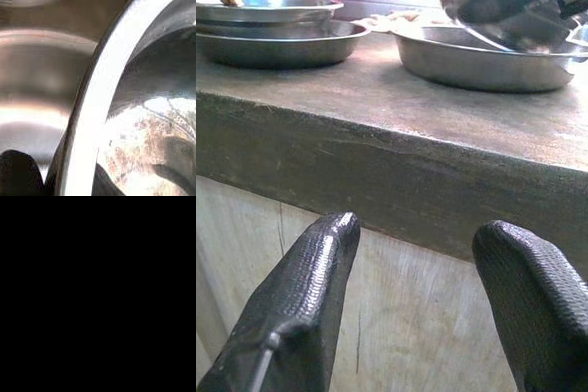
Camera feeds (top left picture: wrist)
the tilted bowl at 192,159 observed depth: 5.9 in
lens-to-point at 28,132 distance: 6.4 in
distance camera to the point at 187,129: 5.9 in
